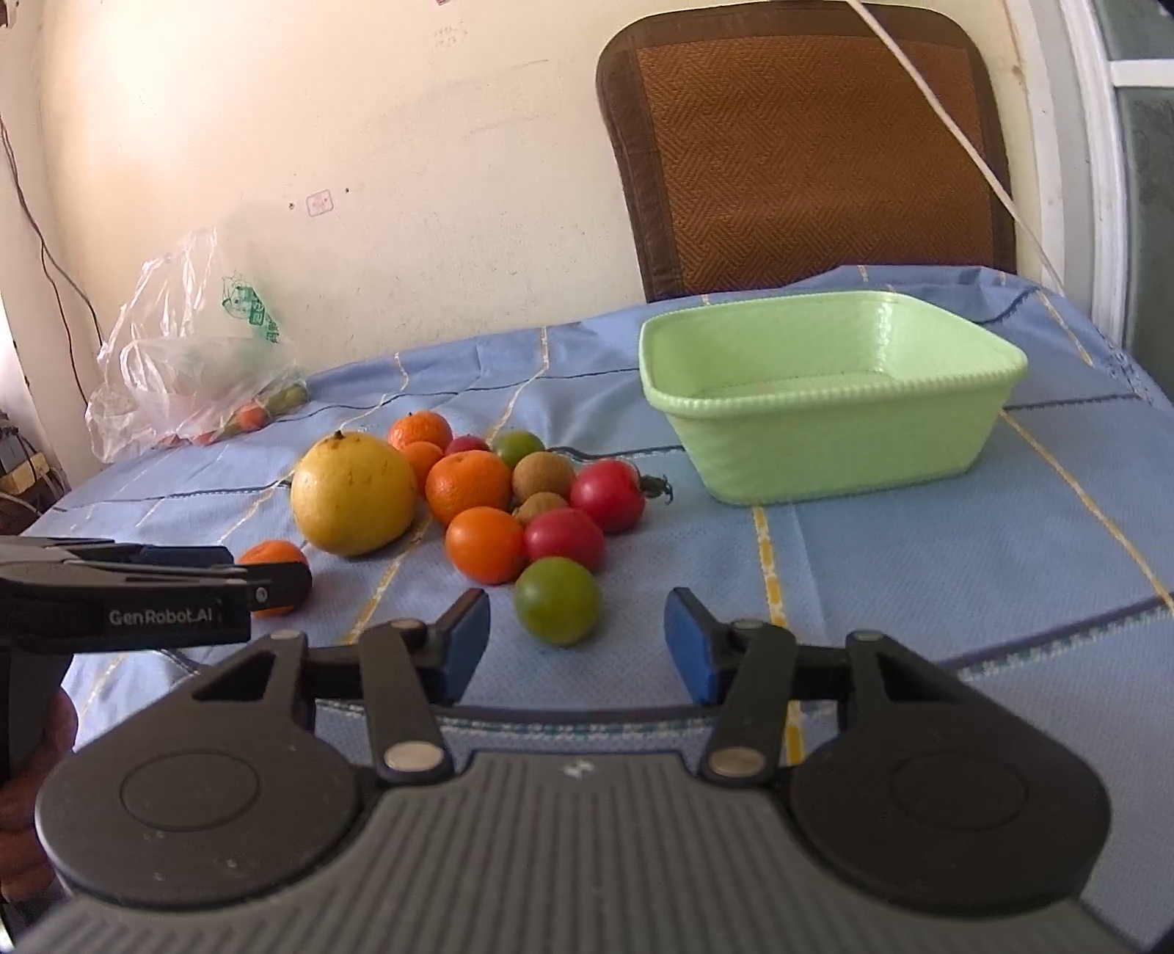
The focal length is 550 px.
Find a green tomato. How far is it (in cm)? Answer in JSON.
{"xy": [558, 600], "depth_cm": 17.0}
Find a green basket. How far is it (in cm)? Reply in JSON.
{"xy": [830, 412], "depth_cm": 17.9}
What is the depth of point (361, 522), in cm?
23.3
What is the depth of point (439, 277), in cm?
52.5
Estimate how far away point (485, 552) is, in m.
0.204
